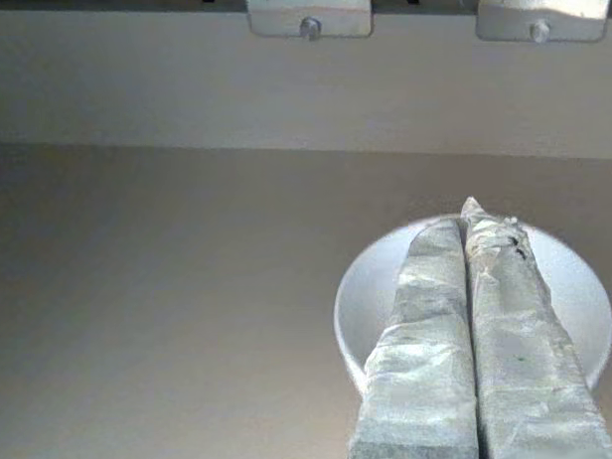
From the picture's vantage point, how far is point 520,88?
0.42 m

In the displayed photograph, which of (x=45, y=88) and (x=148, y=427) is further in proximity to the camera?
(x=45, y=88)

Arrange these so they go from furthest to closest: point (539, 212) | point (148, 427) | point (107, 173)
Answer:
point (107, 173) → point (539, 212) → point (148, 427)

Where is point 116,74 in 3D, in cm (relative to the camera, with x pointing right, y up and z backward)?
(-12.8, 10.7, -47.6)

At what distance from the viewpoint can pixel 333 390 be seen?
31.2 centimetres

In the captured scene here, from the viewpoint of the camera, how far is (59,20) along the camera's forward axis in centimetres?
46.0

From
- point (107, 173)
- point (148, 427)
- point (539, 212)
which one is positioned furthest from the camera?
point (107, 173)

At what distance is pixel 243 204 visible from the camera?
440mm

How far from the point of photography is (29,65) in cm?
48.7

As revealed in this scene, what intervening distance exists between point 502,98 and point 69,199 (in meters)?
0.30

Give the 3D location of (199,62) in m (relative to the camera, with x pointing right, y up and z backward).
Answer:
(-0.070, 0.113, -0.457)

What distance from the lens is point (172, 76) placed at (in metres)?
0.47

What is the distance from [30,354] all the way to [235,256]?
4.78 inches

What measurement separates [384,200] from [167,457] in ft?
0.69

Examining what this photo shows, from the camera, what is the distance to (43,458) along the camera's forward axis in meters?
0.31

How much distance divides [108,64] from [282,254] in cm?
19.2

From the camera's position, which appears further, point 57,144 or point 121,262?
point 57,144

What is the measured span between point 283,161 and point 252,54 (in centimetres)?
7.6

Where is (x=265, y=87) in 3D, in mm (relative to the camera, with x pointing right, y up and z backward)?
(-26, 98, -458)

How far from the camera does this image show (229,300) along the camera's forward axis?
37.2 centimetres

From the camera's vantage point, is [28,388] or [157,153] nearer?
[28,388]

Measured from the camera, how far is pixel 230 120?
48.0cm

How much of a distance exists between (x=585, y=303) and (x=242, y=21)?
0.936ft
